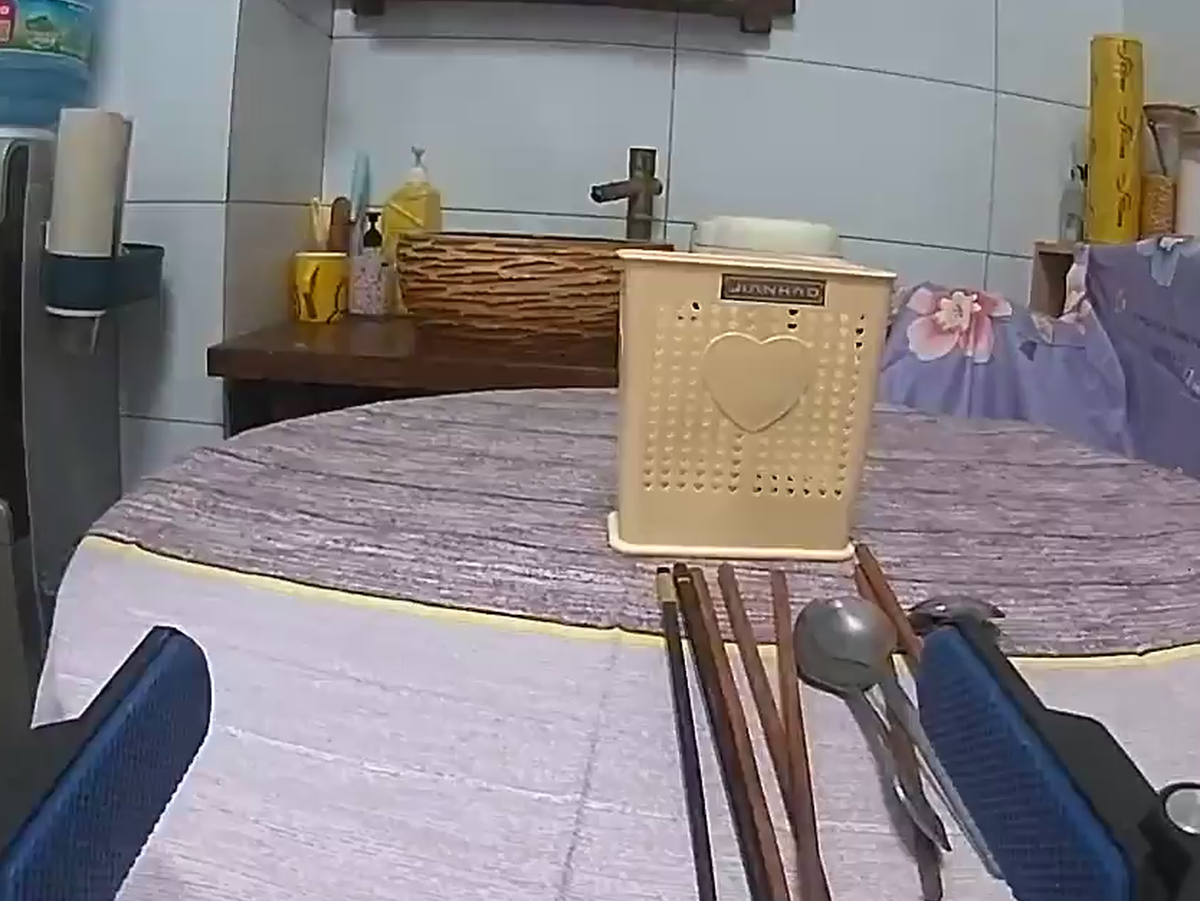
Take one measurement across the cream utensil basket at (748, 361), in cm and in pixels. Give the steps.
Actual span ~ 13.1 cm
Edges: (620, 401), (871, 411)
Span in pixels = sqrt((871 - 620)**2 + (411 - 401)**2) = 251 px
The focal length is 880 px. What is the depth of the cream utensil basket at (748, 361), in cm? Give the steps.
Depth = focal length * actual span / span in pixels = 880 * 13.1 / 251 = 45.9 cm
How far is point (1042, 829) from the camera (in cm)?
7.0
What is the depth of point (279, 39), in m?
1.193
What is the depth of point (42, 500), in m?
0.926
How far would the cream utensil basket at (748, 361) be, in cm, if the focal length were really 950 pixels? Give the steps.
Depth = focal length * actual span / span in pixels = 950 * 13.1 / 251 = 49.6 cm
